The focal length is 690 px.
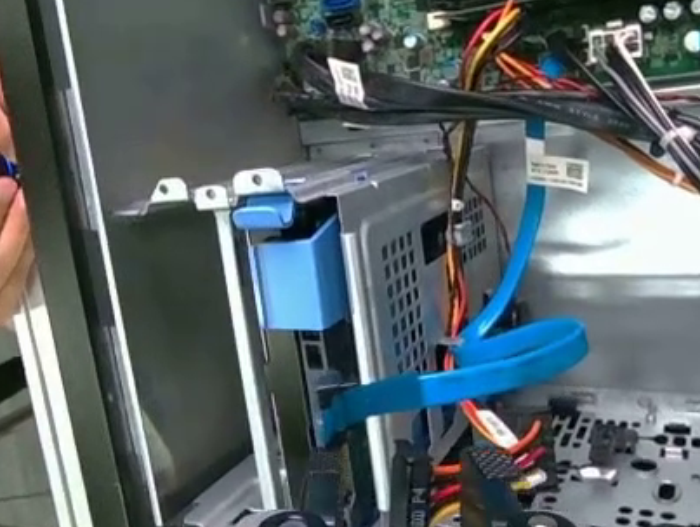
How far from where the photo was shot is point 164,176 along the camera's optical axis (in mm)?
250

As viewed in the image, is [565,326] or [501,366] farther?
[565,326]

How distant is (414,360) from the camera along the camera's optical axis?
9.43 inches

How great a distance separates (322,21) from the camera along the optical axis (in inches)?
12.67

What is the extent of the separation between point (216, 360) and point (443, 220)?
110 mm

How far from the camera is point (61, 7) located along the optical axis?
0.666ft

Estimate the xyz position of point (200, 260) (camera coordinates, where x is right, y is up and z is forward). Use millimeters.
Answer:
(-61, 2, 284)

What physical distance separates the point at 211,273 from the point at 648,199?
0.190 m

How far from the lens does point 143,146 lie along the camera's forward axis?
9.41 inches

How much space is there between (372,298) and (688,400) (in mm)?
179

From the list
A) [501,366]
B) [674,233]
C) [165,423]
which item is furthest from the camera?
[674,233]

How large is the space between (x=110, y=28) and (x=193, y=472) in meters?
0.165

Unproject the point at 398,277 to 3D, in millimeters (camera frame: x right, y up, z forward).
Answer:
(16, -4, 228)

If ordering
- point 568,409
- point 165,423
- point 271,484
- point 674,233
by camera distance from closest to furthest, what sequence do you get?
point 271,484, point 165,423, point 674,233, point 568,409

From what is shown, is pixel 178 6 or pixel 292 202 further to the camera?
pixel 178 6

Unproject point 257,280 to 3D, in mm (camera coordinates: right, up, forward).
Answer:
(-27, -5, 203)

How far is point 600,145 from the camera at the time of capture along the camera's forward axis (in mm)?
298

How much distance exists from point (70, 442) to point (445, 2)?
434 millimetres

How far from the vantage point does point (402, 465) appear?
0.538 feet

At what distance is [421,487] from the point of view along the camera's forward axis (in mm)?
161

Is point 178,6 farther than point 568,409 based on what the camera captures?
No

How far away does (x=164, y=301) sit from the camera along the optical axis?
25.3 centimetres

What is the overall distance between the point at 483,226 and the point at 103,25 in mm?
165
